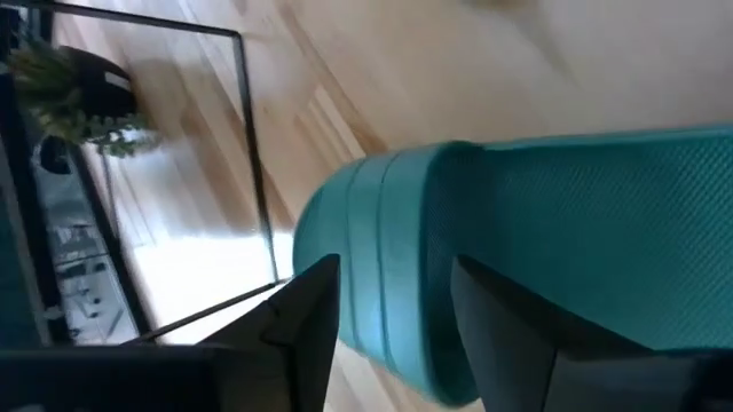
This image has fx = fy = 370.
**How much distance separates the camera from the point at [559, 147]? Tell me briefly.**
Close to 14.4cm.

**Estimate depth: the point at [712, 88]. Tell me briefly.**
Maybe 12.1cm.

**Distance of the point at [229, 176] relative to the point at [121, 244]? Tell me briefly.**
35.1cm

**How far back from the lens is the point at [202, 323]? Tell me briefly.**
Somewhere near 40.9cm.

**Find the distance between the point at [677, 135] and the camera. Tell me briefly.**
Roughly 12.2cm.

**The point at [229, 176] and the point at [121, 244]: how much farther off is the second one? Tell me briefly.**
Something like 23.1cm.

**How much distance separates the camera from the point at [507, 134]? Tell me briefly.**
The depth is 16.6cm.

**distance from the point at [507, 134] to the point at [712, 88]? Tell me briefly.**
I get 6.8cm.

